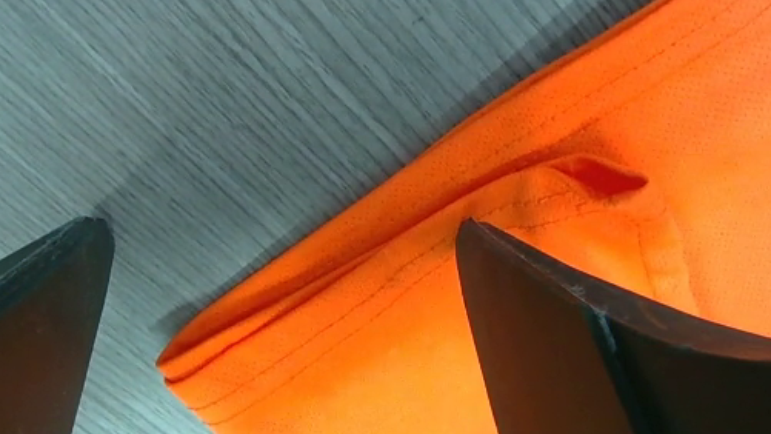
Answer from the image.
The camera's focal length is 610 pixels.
Query: how much do we shift the wrist sideways to center the fingers on the orange t-shirt at <631, 160>
Result: 0.088 meters to the right
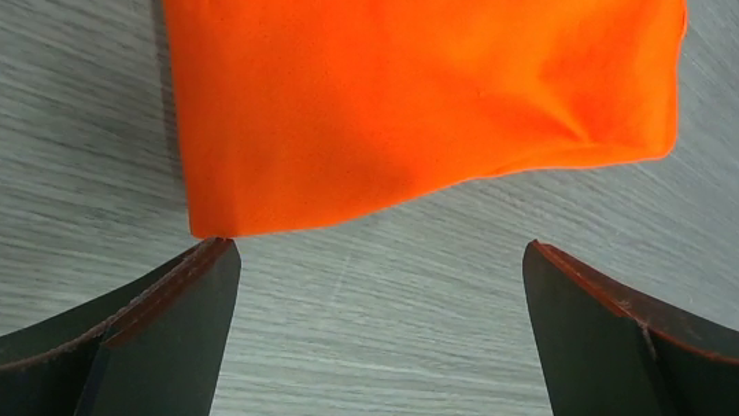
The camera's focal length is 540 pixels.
Query: how much do we shift the wrist sideways to center the fingers on the orange t-shirt at <398, 28>
Result: 0.006 meters to the right
